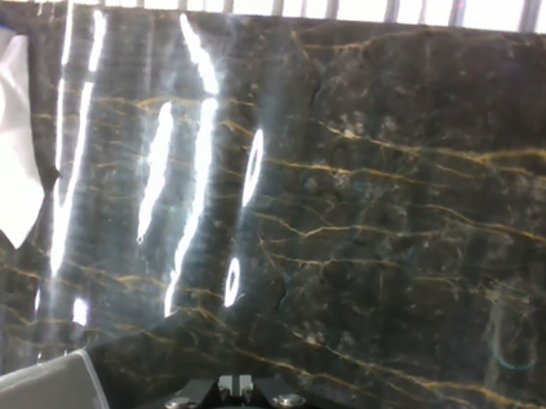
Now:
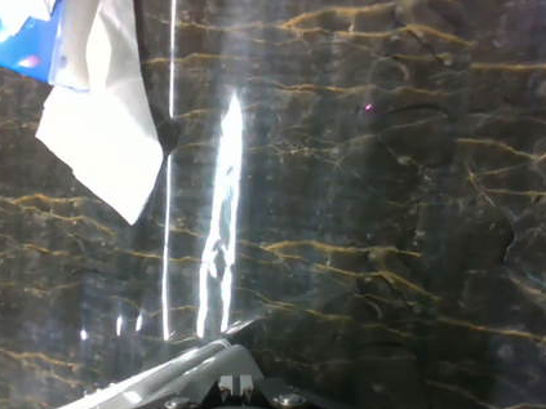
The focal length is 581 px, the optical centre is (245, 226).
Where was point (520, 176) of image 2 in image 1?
[293, 246]
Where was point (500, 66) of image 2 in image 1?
[282, 162]
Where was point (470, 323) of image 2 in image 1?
[255, 355]
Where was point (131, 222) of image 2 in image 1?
[16, 246]
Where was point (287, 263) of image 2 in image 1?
[133, 293]
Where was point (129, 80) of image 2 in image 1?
[19, 130]
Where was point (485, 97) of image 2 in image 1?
[272, 184]
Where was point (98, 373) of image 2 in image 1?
out of view
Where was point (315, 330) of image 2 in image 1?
[150, 350]
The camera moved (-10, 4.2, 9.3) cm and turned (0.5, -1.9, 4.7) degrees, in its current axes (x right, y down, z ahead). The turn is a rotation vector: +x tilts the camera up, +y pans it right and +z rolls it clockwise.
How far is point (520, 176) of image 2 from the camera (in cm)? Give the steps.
In image 1: (293, 246)
Lens distortion: small
Without the rotation = (293, 246) rotated by (-0.5, 1.9, -4.7) degrees = (314, 246)
Parallax in x = 314 − 520 = -206 px
Pixels from centre = 314 − 245 = 69 px
Depth = (focal length × move right − pixels from centre × move ahead) ÷ parallax = (581 × (-10) − 69 × 9.3) ÷ (-206) = (-5810 − 641.7) ÷ (-206) = -6451.7 ÷ (-206) = 31.3 cm
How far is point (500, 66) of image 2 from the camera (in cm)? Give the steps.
In image 1: (282, 162)
Lens distortion: small
Without the rotation = (282, 162) rotated by (-0.5, 1.9, -4.7) degrees = (296, 163)
Parallax in x = 296 − 500 = -204 px
Pixels from centre = 296 − 245 = 51 px
Depth = (focal length × move right − pixels from centre × move ahead) ÷ parallax = (581 × (-10) − 51 × 9.3) ÷ (-204) = (-5810 − 474.3) ÷ (-204) = -6284.3 ÷ (-204) = 30.8 cm
